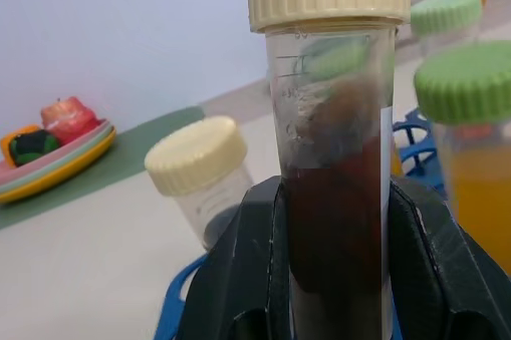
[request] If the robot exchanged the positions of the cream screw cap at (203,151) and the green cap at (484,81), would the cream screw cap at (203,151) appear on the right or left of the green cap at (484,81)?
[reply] right
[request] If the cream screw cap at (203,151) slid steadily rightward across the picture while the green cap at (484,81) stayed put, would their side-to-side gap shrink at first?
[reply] yes
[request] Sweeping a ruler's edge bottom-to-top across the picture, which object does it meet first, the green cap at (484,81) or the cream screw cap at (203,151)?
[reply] the cream screw cap
